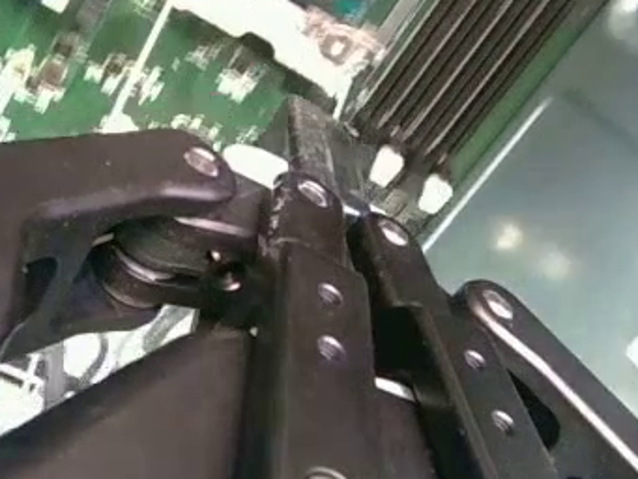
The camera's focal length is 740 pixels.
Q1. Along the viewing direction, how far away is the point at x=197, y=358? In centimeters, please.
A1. 8.1 centimeters

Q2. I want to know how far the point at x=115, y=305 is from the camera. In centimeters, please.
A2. 10.8 centimeters

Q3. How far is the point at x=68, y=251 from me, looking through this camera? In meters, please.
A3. 0.091 meters

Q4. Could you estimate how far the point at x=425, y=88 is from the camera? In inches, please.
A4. 9.8 inches

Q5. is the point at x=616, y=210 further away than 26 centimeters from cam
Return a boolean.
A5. false

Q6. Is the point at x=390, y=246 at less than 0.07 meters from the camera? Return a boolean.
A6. false

